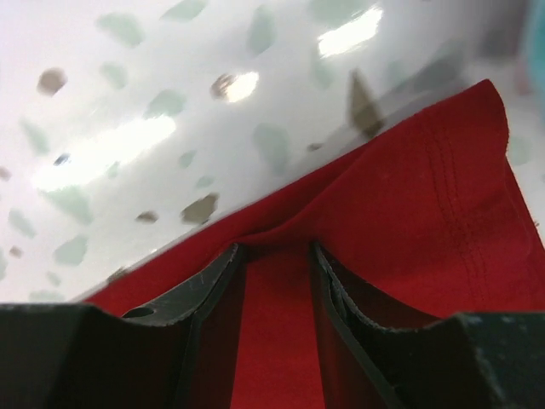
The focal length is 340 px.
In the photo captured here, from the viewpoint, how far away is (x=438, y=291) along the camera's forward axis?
0.503 ft

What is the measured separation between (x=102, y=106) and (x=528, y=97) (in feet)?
0.537

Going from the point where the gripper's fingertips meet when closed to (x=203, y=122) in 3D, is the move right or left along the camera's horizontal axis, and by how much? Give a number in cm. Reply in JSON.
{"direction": "left", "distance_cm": 2.8}

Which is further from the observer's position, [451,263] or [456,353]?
[451,263]

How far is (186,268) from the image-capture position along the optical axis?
15.5 centimetres

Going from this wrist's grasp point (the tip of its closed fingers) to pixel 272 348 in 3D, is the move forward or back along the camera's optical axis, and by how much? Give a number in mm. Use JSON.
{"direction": "forward", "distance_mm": 22}

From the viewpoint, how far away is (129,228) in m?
0.149

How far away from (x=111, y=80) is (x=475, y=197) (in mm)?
151

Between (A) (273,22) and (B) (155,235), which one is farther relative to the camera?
(B) (155,235)

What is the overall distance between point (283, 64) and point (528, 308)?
0.160 metres

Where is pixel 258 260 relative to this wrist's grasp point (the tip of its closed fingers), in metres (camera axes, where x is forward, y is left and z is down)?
(0.002, 0.008, 0.005)

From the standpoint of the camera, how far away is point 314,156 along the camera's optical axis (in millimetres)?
136

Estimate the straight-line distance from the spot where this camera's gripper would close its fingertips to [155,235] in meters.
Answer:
0.055

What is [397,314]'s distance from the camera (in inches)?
2.84

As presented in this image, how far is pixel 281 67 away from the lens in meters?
0.123

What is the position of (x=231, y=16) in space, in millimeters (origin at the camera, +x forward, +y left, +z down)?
(116, 17, -68)

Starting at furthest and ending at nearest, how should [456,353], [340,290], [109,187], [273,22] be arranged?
[109,187] > [273,22] > [340,290] > [456,353]

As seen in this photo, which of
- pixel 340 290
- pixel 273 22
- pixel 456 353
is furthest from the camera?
pixel 273 22

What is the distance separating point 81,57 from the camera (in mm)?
121

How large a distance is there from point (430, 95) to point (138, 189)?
12.3 centimetres

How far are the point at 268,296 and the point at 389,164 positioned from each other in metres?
0.080

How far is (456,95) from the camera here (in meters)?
0.125

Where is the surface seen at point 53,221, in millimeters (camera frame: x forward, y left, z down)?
(147, 100, 5)

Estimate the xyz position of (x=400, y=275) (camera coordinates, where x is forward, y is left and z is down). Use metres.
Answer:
(0.151, -0.055, 0.030)

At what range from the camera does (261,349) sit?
0.171 metres

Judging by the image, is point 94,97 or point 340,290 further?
point 94,97

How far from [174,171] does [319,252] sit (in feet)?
0.223
